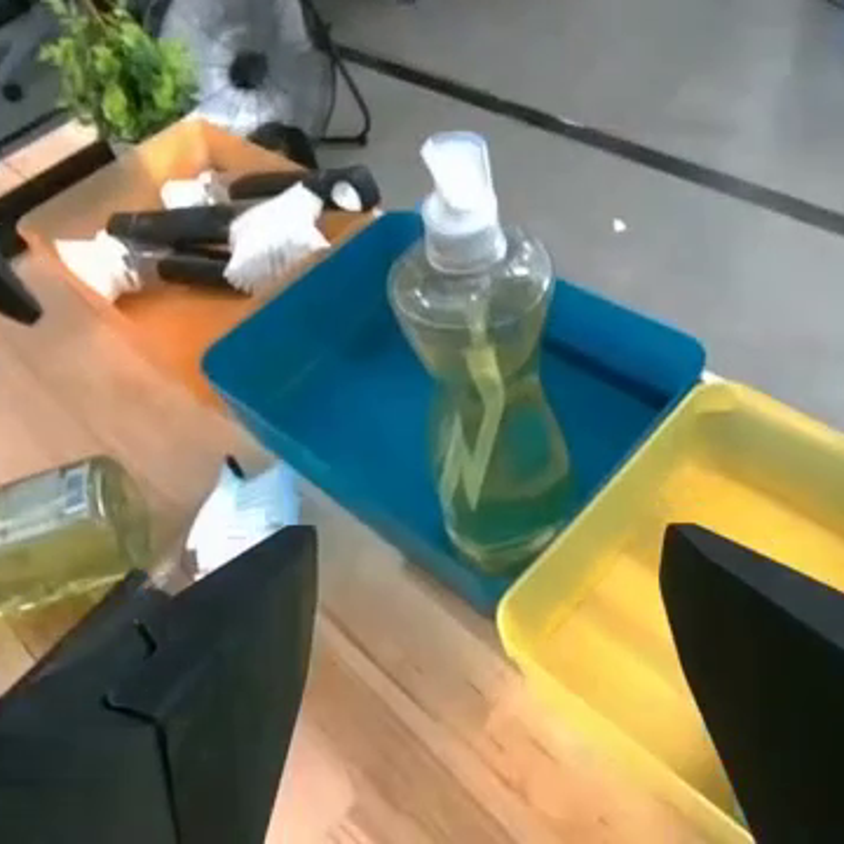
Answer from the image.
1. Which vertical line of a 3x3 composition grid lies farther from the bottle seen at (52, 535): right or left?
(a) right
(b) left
a
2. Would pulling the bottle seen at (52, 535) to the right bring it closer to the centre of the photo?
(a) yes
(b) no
a
